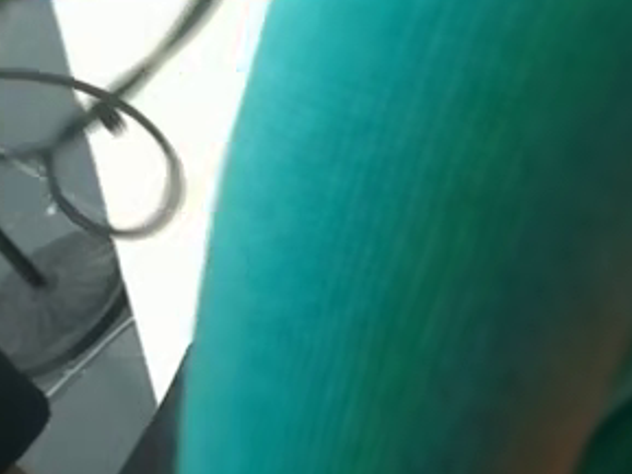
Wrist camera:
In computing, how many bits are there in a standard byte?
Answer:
Eight bits
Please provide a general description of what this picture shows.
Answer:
The picture shows a blurry, close view of a teal material with fine ridges covering much of the frame, with a white surface, a dark cable and a round dark base on a grey floor to the left.
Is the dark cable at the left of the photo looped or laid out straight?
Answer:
The cable is curled into a loop.
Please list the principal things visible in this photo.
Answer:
Teal ribbed material, dark cable, white surface, round dark base, grey floor
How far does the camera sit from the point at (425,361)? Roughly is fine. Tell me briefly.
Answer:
About 2 inches.
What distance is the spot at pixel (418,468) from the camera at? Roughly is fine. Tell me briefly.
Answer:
It's about 2 inches away.
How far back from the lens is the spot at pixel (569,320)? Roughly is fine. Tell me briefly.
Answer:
Looks like 2 inches.
